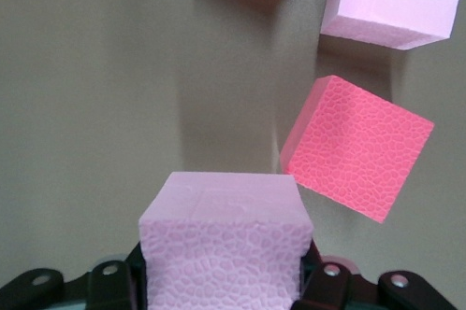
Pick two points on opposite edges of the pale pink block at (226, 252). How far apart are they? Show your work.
True size ~ 5.6 cm
Endpoints: (143, 252), (305, 252)
Size in the image = 305 - 143 = 162 px
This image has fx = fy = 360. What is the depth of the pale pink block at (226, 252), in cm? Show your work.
Distance from the camera = focal length * true size / size in the image = 360 * 5.6 / 162 = 12.4 cm
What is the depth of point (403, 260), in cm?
25.5
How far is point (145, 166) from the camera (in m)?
0.258
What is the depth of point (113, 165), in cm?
25.8
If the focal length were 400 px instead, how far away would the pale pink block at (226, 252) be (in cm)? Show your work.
Distance from the camera = focal length * true size / size in the image = 400 * 5.6 / 162 = 13.8 cm
